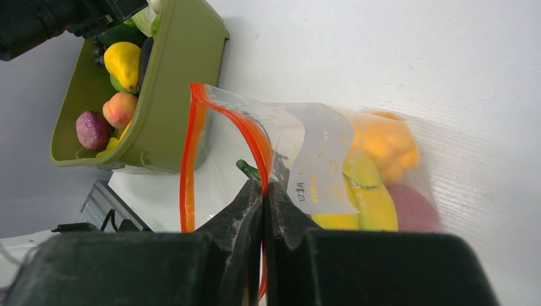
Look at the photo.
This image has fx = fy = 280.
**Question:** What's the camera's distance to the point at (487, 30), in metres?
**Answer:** 0.320 m.

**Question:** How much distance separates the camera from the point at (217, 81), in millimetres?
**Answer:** Its depth is about 540 mm.

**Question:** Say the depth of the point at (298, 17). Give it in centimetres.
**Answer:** I'd say 48.8 cm.

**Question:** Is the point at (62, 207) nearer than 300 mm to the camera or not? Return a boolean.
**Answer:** False

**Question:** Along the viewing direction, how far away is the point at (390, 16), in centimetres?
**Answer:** The camera is 39.3 cm from the point at (390, 16).

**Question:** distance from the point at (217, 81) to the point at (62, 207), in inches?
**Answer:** Estimated: 19.8 in.

